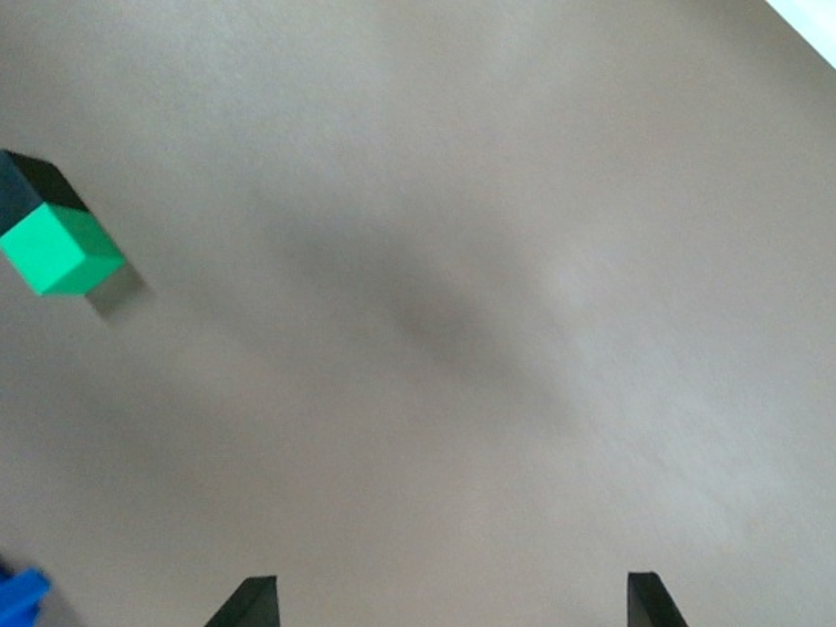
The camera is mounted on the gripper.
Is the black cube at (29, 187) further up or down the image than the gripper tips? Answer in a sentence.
In the image, the black cube at (29, 187) appears further up.

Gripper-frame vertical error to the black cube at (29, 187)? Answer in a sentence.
The up/down move of the end effector in its own frame that lines it up with the black cube at (29, 187) is 13.8 cm up.

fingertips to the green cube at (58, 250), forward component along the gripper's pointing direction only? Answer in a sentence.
Looking down the gripper's axis, the fingertips are behind the green cube at (58, 250) by 16.3 cm.

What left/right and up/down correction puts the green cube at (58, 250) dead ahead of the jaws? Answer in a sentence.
For the TCP to aim directly at the green cube at (58, 250), the required in-plane correction is 21.8 cm left and 10.5 cm up.

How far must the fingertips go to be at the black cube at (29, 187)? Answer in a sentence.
Right now, the black cube at (29, 187) is 31.6 cm from the gripper tips.

